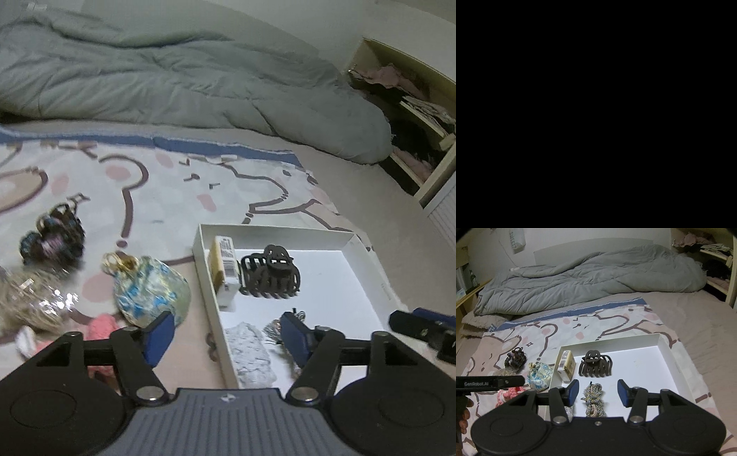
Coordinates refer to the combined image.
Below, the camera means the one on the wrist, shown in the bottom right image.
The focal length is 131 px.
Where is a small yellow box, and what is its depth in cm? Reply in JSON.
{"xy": [567, 366], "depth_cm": 33.5}
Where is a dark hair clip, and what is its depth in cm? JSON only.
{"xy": [595, 366], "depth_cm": 33.8}
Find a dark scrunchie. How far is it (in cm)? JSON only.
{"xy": [515, 359], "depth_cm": 37.3}
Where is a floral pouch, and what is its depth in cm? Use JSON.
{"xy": [540, 376], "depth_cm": 34.5}
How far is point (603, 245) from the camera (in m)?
0.910
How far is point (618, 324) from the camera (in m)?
0.513
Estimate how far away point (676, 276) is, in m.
0.703
